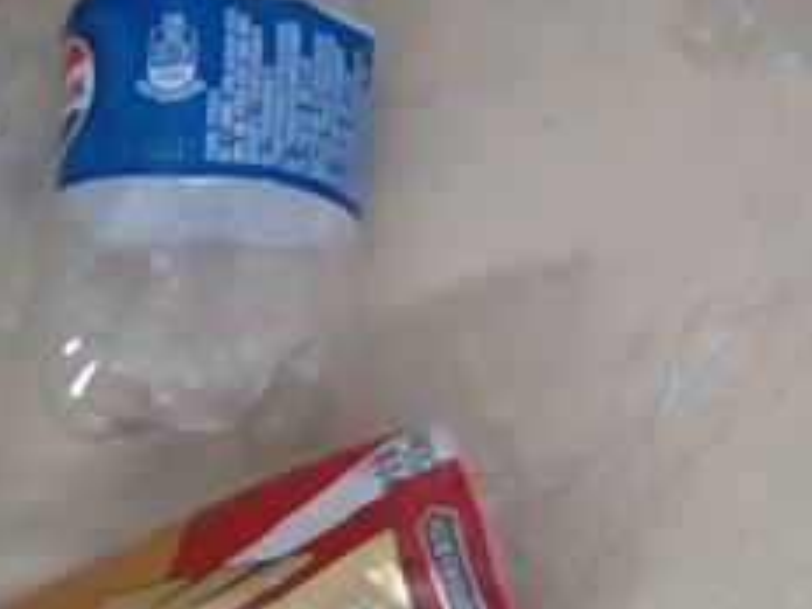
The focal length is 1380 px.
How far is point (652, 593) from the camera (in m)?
0.273
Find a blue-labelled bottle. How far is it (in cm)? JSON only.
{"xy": [215, 43], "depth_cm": 26.4}
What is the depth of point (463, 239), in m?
0.296
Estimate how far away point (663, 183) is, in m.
0.295
